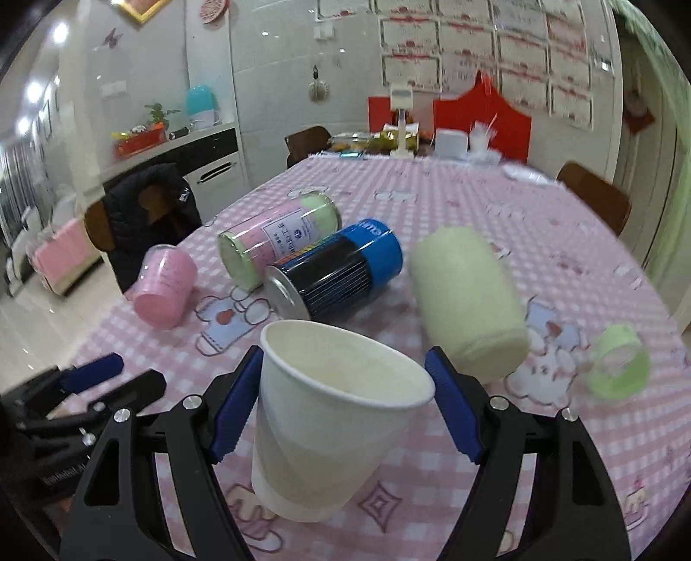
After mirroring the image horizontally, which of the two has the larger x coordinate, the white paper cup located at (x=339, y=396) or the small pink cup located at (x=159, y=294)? the small pink cup
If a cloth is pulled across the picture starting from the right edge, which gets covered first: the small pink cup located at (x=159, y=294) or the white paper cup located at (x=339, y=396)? the white paper cup
